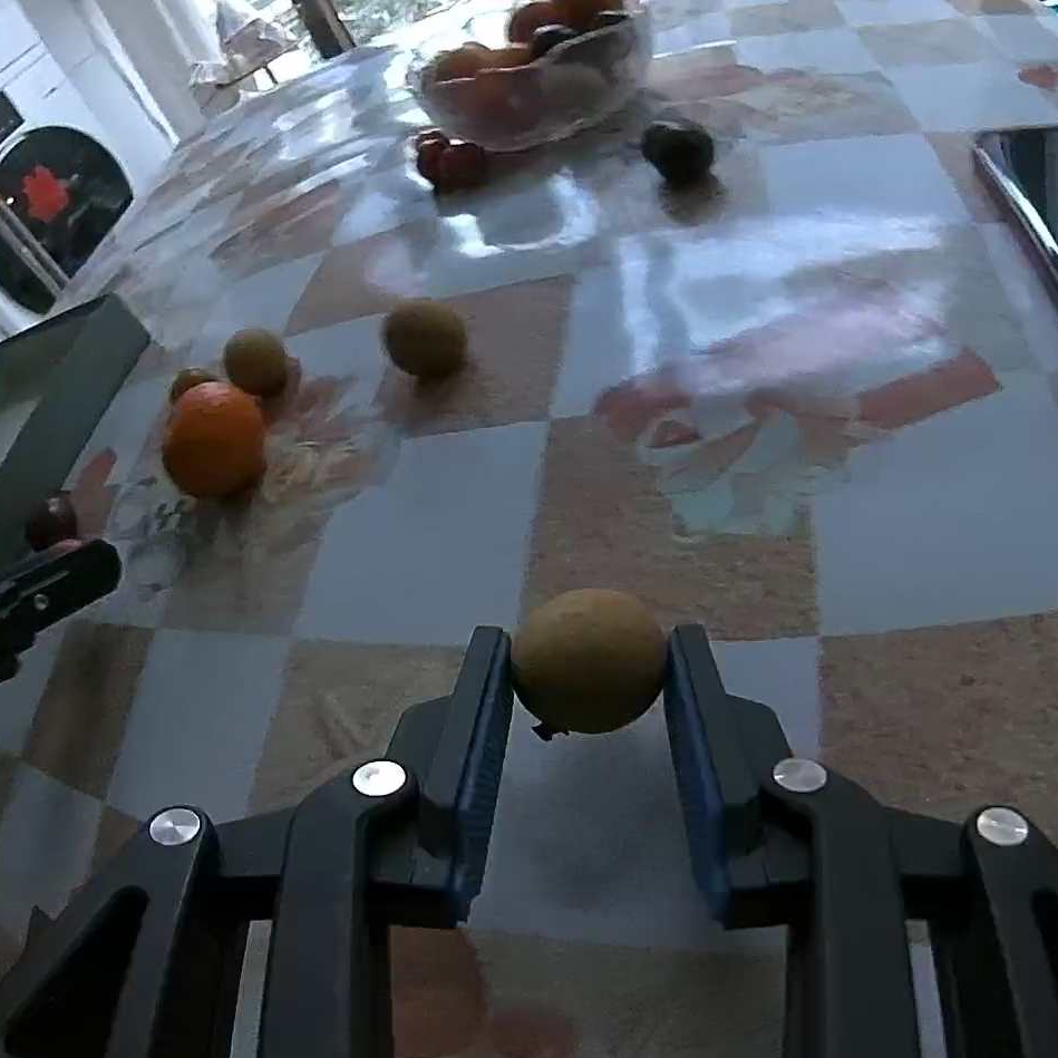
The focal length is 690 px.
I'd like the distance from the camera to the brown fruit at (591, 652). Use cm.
10.6
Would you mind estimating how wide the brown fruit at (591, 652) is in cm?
2.5
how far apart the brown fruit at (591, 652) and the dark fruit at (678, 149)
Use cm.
18.5
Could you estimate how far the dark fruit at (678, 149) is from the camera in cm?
22.0
